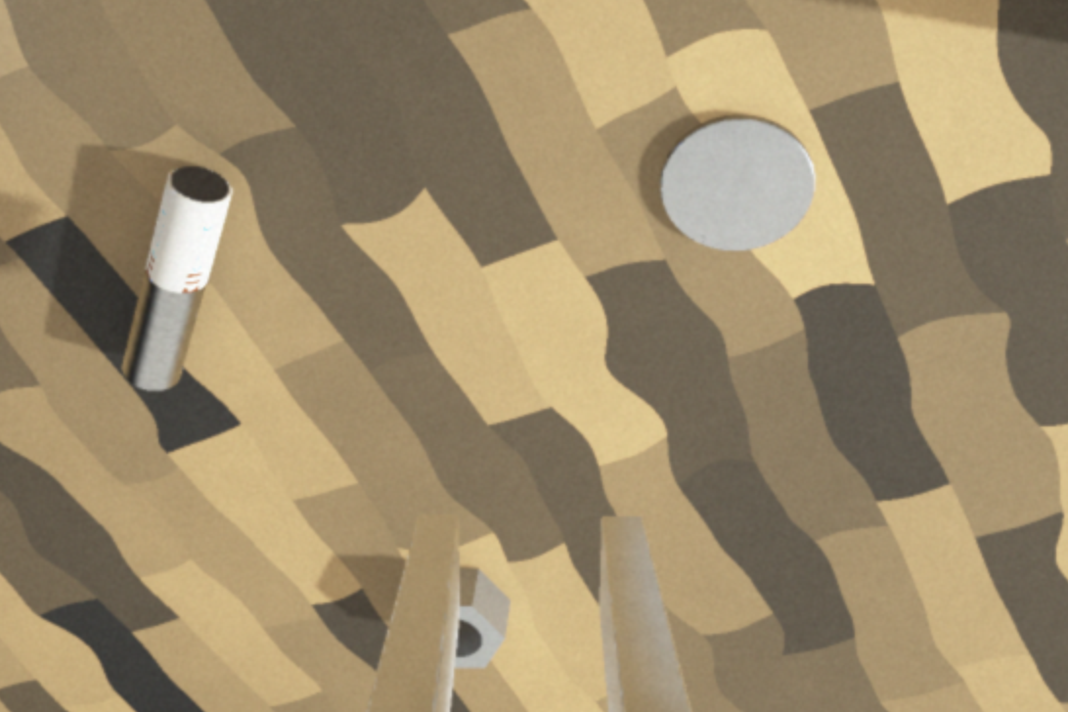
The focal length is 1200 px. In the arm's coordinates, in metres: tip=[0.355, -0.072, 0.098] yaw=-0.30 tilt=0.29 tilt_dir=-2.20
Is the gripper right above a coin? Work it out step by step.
Coin: at (738, 182)
Where the gripper would land: (561, 323)
Error right in the image ≈ 0.028 m
Error up in the image ≈ 0.032 m
Image right, in the arm's axes = (cos(yaw), sin(yaw)) = (cos(-0.30), sin(-0.30)) = (0.955, -0.296)
Image up, in the arm's axes = (-sin(yaw), cos(yaw)) = (0.296, 0.955)
Move = error right · image right + error up · image up = 0.028 · (0.955, -0.296) + 0.032 · (0.296, 0.955) = (0.036, 0.022) m
Target = tip + move = (0.355, -0.072) + (0.036, 0.022) = (0.391, -0.050) m
Distance to move = √(0.036² + 0.022²) = 0.042 m
Lined up (within 0.02 m)? 0.042 ≥ 0.02, so no
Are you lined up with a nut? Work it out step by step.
Nut: at (486, 615)
Where the gripper would land: (561, 323)
Error right in the image ≈ -0.013 m
Error up in the image ≈ -0.069 m
Image right, in the arm's axes = (cos(yaw), sin(yaw)) = (cos(-0.30), sin(-0.30)) = (0.955, -0.296)
Image up, in the arm's axes = (-sin(yaw), cos(yaw)) = (0.296, 0.955)
Move = error right · image right + error up · image up = -0.013 · (0.955, -0.296) + (-0.069) · (0.296, 0.955) = (-0.033, -0.062) m
Target = tip + move = (0.355, -0.072) + (-0.033, -0.062) = (0.322, -0.134) m
Distance to move = √((-0.033)² + (-0.062)²) = 0.070 m
Lined up (within 0.02 m)? 0.070 ≥ 0.02, so no
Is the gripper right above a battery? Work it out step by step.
Battery: at (175, 276)
Where the gripper would land: (561, 323)
Error right in the image ≈ -0.065 m
Error up in the image ≈ 0.012 m
Image right, in the arm's axes = (cos(yaw), sin(yaw)) = (cos(-0.30), sin(-0.30)) = (0.955, -0.296)
Image up, in the arm's axes = (-sin(yaw), cos(yaw)) = (0.296, 0.955)
Move = error right · image right + error up · image up = -0.065 · (0.955, -0.296) + 0.012 · (0.296, 0.955) = (-0.059, 0.031) m
Target = tip + move = (0.355, -0.072) + (-0.059, 0.031) = (0.296, -0.041) m
Distance to move = √((-0.059)² + 0.031²) = 0.067 m
Lined up (within 0.02 m)? 0.067 ≥ 0.02, so no
